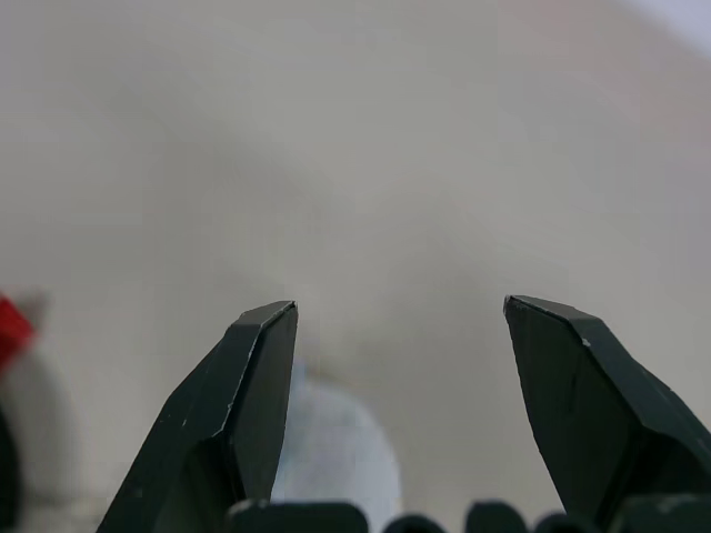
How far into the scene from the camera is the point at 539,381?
86 mm

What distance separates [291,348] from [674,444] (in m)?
0.070

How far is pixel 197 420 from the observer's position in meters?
0.061

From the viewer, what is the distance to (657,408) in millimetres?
62

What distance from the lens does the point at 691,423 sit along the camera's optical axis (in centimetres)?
6.0

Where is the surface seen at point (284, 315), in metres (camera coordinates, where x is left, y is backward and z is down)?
(0.013, -0.090, 0.010)

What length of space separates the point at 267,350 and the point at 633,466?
2.30 inches

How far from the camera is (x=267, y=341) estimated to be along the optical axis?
0.076 meters

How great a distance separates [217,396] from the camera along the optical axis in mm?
64

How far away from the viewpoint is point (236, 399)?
0.064 meters

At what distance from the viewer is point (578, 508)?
0.072 m

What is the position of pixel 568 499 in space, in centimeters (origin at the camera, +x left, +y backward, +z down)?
(-3.8, -7.5, 4.0)

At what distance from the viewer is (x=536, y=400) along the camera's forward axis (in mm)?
87

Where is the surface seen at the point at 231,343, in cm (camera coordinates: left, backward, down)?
(2.0, -7.4, 1.3)
